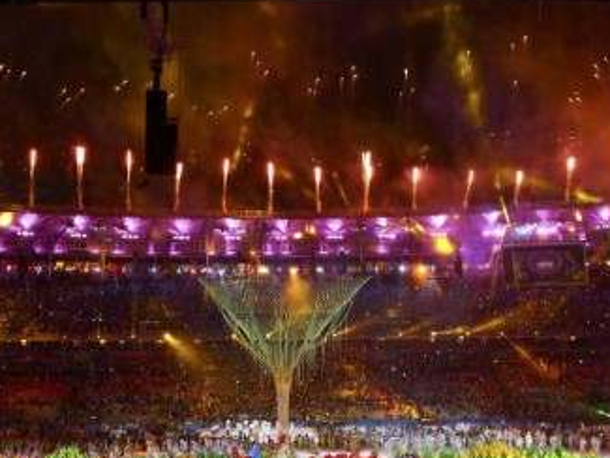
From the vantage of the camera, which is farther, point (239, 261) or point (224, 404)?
point (239, 261)

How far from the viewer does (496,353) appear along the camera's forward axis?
165 ft

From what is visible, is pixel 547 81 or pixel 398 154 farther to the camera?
pixel 398 154

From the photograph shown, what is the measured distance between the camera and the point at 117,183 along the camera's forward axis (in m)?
52.1

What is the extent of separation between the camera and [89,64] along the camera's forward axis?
43.2m

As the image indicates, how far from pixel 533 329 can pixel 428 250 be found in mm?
8645

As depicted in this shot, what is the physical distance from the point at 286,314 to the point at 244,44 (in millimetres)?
19932

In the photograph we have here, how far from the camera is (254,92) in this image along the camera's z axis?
46375 millimetres

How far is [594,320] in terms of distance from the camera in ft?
169

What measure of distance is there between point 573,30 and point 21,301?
115 ft

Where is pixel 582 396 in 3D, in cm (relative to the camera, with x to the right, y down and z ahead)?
(1450, 882, 4550)

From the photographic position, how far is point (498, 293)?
53809 mm

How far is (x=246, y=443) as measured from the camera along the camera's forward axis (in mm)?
33194

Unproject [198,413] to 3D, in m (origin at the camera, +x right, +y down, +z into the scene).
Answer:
(-5.51, 9.39, 42.30)

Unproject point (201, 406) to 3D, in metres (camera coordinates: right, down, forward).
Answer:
(-5.50, 9.31, 43.74)

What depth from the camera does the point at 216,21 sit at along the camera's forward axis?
4224 cm

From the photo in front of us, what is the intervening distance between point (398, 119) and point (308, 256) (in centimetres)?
1189

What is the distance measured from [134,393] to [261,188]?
55.5 ft

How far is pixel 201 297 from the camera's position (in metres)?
53.7

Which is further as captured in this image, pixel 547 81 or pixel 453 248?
pixel 453 248

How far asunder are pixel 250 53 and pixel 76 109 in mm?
10490
